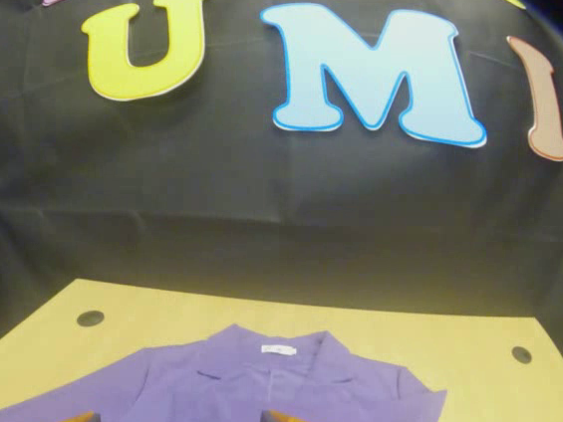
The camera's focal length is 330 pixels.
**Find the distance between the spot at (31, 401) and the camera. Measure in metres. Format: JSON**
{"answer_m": 0.242}

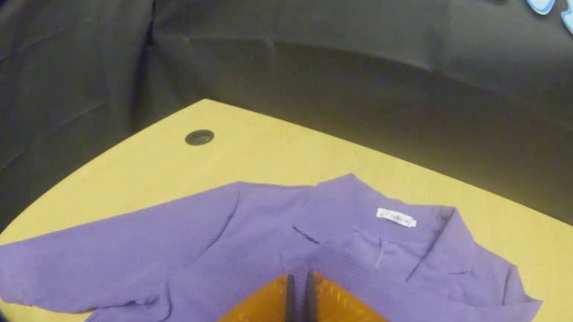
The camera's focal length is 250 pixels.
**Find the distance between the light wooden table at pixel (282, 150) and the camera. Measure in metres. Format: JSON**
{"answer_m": 0.398}

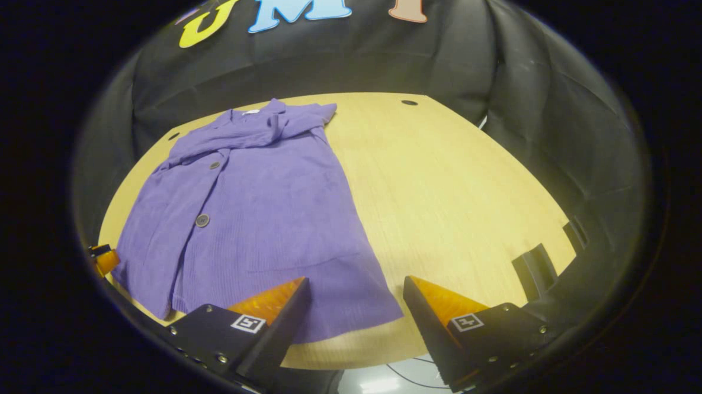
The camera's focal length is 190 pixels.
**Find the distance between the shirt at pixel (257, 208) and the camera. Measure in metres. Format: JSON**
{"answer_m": 0.213}

